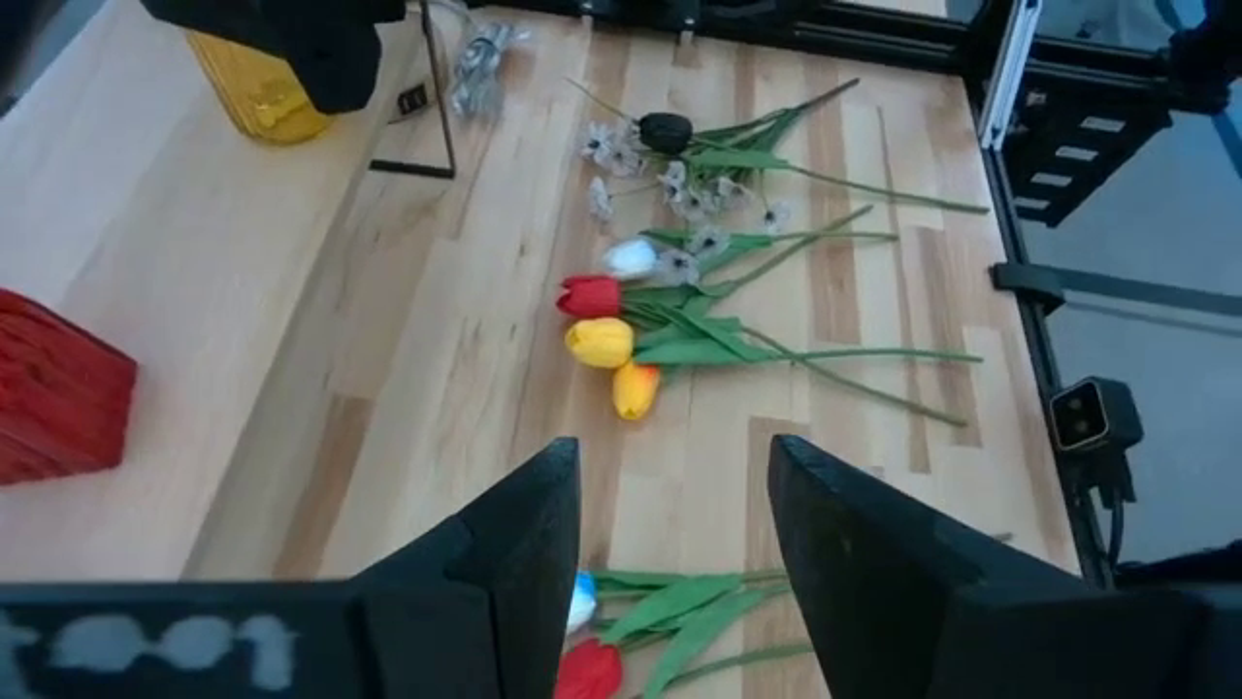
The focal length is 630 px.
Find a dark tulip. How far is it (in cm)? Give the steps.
Location: (666, 129)
Endpoints: (641, 133), (691, 133)
Size in the image = 691 - 641 = 50 px
True size ≈ 4.4 cm
Depth = focal length · true size / size in the image = 630 · 4.4 / 50 = 55.4 cm
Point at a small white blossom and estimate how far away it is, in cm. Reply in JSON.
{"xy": [602, 200], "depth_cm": 54.3}
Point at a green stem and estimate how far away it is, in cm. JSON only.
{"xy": [913, 406], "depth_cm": 47.6}
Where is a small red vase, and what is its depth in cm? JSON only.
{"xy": [66, 377], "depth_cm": 23.9}
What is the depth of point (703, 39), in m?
0.68
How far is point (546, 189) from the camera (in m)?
0.55
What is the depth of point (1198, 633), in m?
0.04
